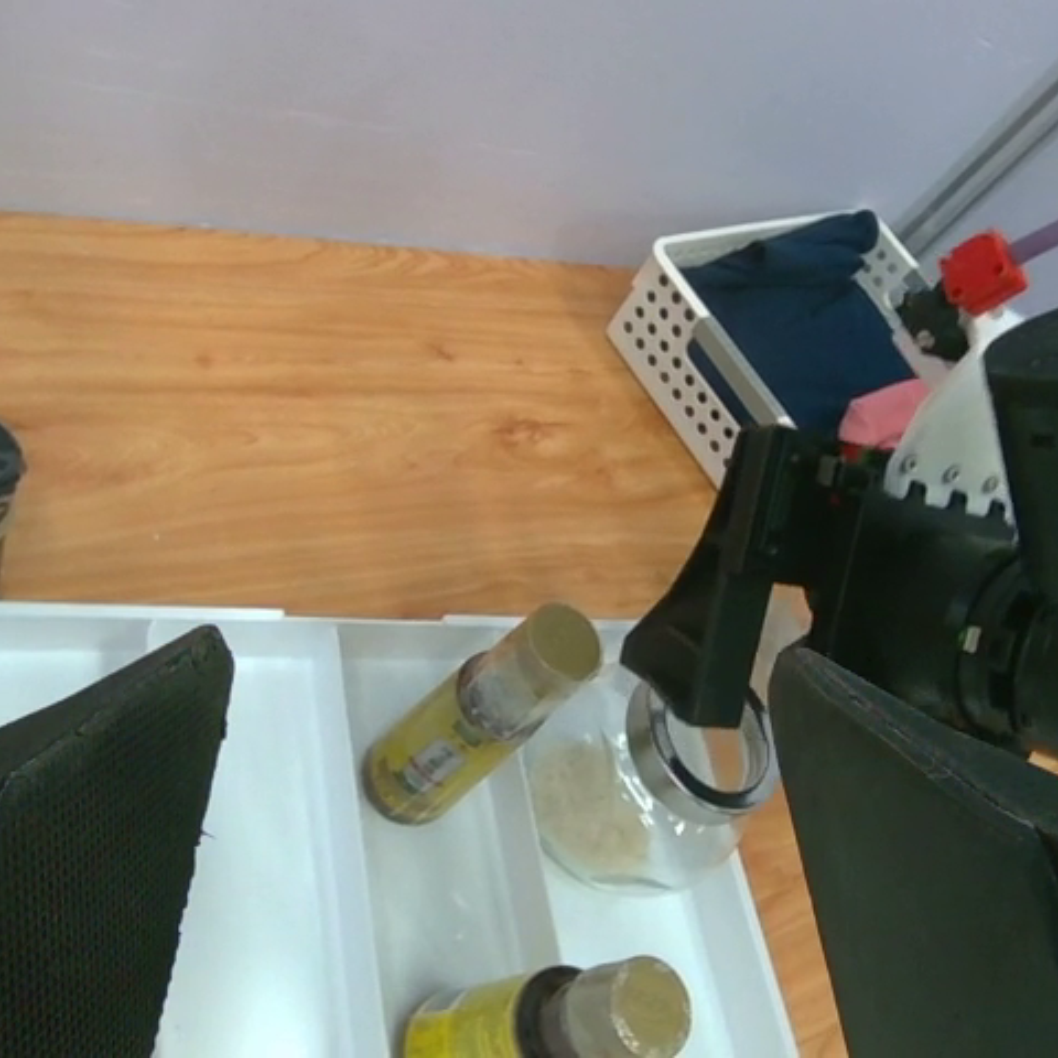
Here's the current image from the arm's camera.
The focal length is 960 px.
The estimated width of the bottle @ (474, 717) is 3.6 cm.
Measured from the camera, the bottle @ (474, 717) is 34.5 cm away.
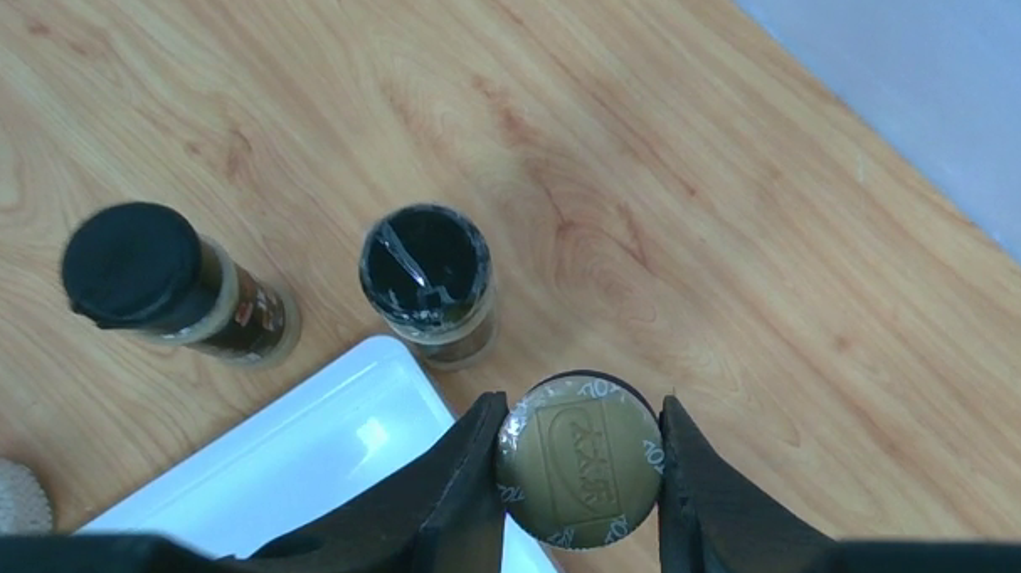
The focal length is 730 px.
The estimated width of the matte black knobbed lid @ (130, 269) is 4.0 cm.
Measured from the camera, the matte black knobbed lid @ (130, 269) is 22.1 cm away.
